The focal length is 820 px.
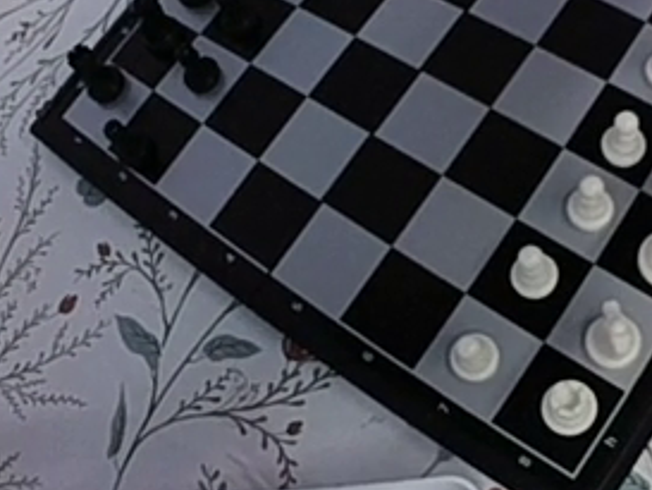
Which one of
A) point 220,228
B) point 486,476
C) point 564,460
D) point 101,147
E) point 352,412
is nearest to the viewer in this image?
point 564,460

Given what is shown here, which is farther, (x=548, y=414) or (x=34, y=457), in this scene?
(x=34, y=457)

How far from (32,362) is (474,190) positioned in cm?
19.6

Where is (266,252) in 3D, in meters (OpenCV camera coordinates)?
(-0.022, 0.003, 0.298)

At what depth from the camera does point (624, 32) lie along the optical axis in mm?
286

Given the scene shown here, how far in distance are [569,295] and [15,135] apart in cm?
26.5

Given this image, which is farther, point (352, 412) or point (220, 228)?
point (220, 228)

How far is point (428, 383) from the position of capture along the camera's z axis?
10.46 inches

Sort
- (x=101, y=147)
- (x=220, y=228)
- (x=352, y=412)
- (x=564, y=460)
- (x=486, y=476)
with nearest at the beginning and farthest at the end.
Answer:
(x=564, y=460) → (x=486, y=476) → (x=352, y=412) → (x=220, y=228) → (x=101, y=147)

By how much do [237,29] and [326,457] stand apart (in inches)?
6.86

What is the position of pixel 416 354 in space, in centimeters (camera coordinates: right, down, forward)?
(3.0, 3.7, 27.0)

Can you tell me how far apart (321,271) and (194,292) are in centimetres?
5.9

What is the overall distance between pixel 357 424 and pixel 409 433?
0.019m

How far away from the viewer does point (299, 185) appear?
30.3 cm

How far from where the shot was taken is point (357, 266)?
28.6 cm

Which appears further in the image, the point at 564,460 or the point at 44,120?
the point at 44,120

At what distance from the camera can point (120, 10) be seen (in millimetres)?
381

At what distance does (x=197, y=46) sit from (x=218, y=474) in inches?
6.86

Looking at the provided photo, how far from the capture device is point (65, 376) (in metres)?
0.323

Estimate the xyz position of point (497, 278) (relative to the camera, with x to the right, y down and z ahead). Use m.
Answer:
(0.058, 0.012, 0.270)

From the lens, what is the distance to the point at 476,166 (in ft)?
0.935

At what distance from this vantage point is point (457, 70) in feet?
0.983

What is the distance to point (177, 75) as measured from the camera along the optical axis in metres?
0.335
